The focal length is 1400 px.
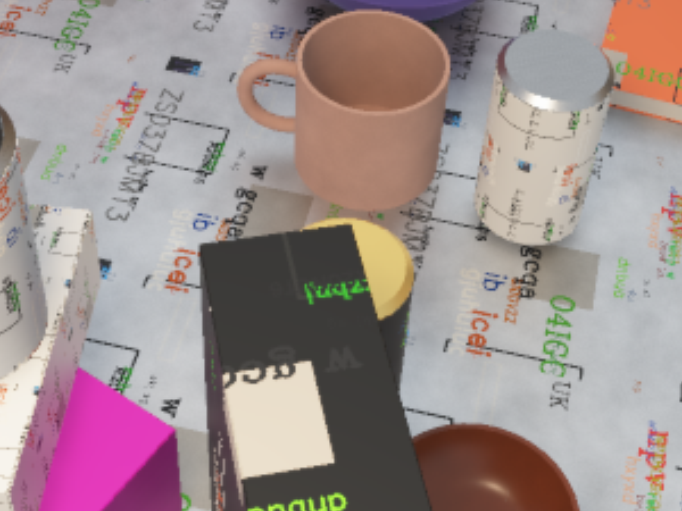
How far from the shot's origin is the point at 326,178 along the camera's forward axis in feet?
2.774

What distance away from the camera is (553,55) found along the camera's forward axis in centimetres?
77.3

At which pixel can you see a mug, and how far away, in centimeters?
[364,78], 89.1 centimeters

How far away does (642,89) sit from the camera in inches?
35.83

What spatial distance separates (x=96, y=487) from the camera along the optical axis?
64.4cm

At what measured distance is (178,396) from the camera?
2.519 ft

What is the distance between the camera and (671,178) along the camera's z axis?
885 mm
